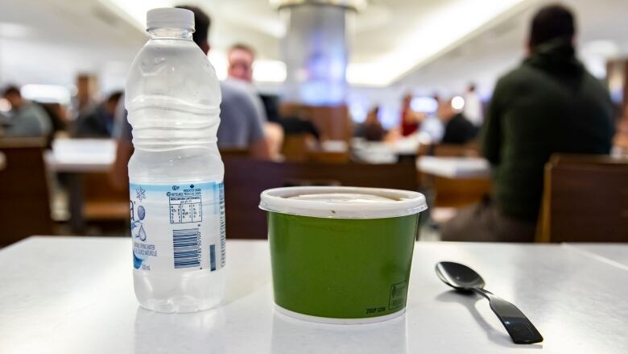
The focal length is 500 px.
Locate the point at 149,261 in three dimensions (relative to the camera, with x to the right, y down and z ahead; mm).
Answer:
(-176, 90, 539)

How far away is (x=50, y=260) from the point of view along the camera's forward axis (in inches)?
30.1

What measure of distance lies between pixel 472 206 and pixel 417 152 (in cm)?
223

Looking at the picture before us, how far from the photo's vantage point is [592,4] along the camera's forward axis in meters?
6.71

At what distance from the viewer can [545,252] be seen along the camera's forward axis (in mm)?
887

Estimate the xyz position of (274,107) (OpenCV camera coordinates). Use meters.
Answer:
(-0.42, -0.75, 5.47)

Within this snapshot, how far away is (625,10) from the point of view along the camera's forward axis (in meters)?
7.02

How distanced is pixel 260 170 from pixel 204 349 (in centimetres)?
83

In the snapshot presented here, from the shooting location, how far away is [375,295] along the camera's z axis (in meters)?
0.53

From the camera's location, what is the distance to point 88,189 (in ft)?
10.3

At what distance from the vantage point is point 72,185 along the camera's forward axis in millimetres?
2768

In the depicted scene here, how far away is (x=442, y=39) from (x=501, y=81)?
29.2ft

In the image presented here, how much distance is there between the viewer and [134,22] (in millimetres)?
8102

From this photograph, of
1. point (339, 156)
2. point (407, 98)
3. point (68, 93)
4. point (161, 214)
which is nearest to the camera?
point (161, 214)

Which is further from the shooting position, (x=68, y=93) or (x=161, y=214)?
(x=68, y=93)

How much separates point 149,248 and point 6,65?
1646 cm

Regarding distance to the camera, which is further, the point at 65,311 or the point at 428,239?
the point at 428,239

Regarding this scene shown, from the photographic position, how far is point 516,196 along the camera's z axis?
202 cm

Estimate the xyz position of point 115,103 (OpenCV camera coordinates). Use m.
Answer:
(-1.90, -0.70, 4.83)

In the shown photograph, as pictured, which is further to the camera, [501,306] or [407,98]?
[407,98]

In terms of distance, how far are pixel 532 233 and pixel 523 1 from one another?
5.64 metres

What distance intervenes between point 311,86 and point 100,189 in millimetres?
5492

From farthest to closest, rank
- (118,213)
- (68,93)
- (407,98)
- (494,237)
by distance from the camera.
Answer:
(68,93) > (407,98) > (118,213) > (494,237)
